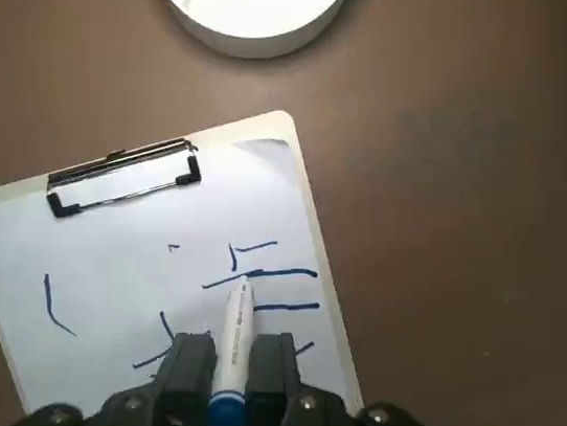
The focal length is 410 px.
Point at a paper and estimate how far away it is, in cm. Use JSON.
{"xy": [91, 289], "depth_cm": 26.1}
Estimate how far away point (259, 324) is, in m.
0.265
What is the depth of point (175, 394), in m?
0.110
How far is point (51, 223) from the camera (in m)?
0.254
